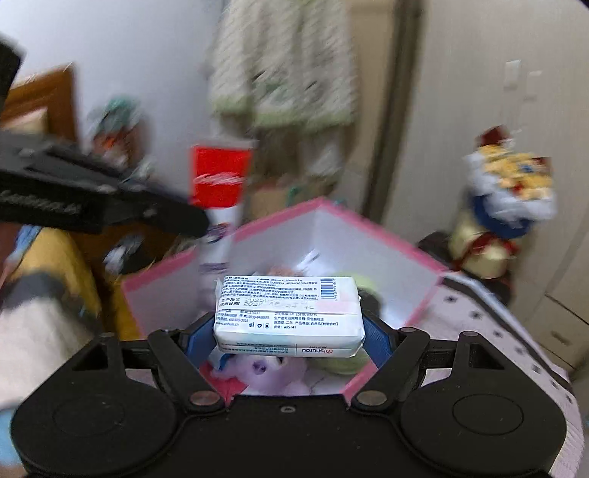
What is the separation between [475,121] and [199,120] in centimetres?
130.1

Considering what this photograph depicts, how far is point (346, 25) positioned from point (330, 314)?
3.668ft

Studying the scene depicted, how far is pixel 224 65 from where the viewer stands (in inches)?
29.66

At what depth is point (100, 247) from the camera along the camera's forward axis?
978 millimetres

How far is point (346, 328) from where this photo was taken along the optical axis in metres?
0.126

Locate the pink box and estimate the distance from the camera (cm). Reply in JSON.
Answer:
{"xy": [385, 247], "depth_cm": 34.6}

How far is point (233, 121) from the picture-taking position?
90.2 cm

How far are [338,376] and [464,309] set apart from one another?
265 millimetres

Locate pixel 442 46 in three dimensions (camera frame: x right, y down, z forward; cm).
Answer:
(47.6, -62.5, 65.8)

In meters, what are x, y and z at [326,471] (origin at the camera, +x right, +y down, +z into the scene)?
(0.006, 0.038, 0.035)

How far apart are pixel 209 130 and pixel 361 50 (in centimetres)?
91.3

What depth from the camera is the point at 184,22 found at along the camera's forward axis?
3.297 ft

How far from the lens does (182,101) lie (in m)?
1.258

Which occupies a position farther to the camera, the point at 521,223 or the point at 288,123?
the point at 288,123

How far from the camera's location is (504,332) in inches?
14.24

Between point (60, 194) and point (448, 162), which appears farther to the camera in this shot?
point (448, 162)

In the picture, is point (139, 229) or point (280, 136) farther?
point (280, 136)

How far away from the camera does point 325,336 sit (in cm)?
12.3
